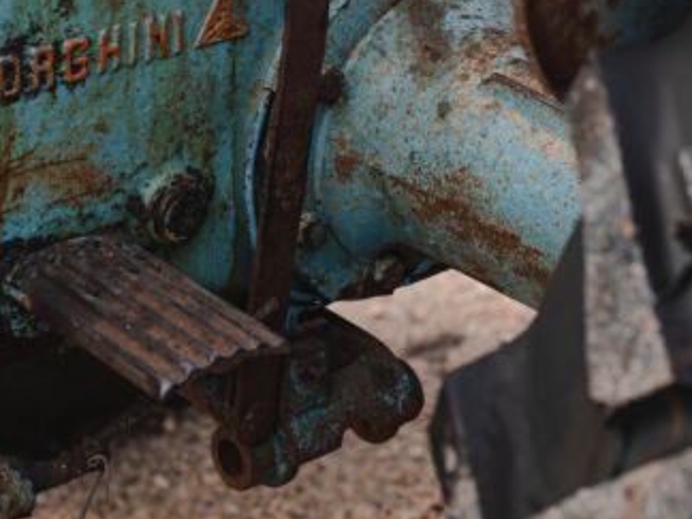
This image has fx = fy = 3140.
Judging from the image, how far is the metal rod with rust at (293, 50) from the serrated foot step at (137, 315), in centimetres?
About 19.9 centimetres.

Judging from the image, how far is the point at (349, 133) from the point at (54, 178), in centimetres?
About 20.2 centimetres.

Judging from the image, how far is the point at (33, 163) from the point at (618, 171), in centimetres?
About 48.1 centimetres.

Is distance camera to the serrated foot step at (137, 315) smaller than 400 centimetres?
Yes

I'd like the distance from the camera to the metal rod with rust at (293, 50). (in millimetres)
About 1933 millimetres from the camera.

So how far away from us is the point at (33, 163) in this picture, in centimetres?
Depth: 188.8 centimetres.

